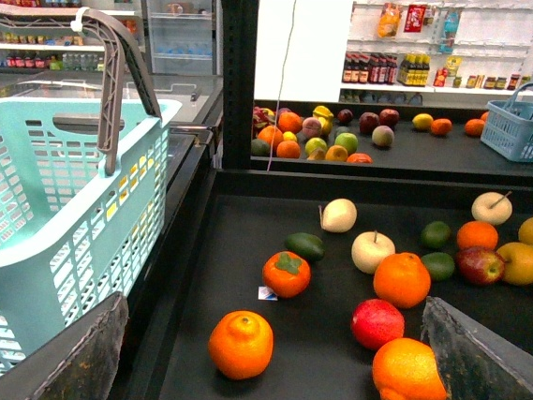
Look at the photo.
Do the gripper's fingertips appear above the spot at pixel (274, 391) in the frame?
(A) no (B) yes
B
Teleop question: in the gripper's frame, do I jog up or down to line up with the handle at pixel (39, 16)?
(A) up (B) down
A
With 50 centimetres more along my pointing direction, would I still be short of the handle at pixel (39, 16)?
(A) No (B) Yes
A
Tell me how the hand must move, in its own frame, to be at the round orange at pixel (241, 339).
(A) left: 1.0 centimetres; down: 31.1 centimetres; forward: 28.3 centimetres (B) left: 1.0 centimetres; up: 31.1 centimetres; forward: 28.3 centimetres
A
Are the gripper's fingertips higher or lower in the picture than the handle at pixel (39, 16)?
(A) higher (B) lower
B
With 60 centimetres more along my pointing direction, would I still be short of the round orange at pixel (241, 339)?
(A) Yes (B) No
B
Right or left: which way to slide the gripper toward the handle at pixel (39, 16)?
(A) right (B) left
B
